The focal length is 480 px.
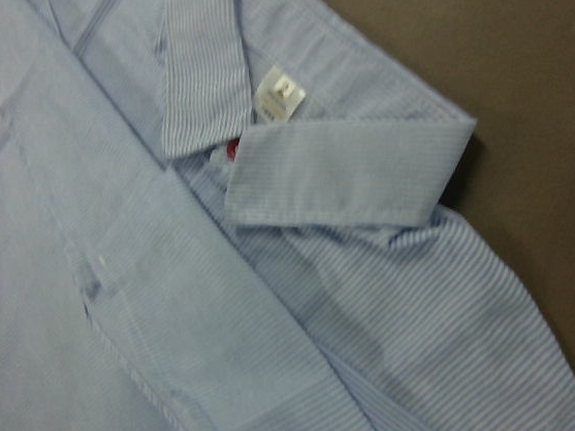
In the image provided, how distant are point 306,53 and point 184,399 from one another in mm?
187

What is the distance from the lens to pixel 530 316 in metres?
0.183

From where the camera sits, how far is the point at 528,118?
189mm

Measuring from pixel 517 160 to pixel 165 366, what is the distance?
7.90 inches

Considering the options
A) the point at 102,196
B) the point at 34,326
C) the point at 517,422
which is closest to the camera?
the point at 517,422

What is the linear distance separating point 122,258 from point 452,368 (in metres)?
0.184

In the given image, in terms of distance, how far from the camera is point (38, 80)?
325 mm

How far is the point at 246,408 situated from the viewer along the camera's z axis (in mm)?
233

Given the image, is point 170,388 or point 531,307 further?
point 170,388

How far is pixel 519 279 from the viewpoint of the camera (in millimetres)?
186

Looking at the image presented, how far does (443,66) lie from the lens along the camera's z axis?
20.4 centimetres

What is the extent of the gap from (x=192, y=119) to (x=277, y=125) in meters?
0.049

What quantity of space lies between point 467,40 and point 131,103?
0.606 feet

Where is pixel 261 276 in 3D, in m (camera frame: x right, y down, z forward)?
(-0.013, 0.030, 0.238)

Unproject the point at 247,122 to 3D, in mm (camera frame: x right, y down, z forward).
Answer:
(-20, -47, 243)

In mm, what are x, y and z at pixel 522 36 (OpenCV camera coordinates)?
(94, -71, 191)

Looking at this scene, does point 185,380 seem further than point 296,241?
Yes

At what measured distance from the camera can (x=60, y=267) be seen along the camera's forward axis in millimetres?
300

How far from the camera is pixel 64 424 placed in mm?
298

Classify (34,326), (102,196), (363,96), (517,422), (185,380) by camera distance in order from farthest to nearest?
(34,326), (102,196), (185,380), (363,96), (517,422)

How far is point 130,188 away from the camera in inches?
10.72

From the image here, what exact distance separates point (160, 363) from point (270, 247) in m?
0.092

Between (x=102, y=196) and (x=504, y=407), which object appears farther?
(x=102, y=196)
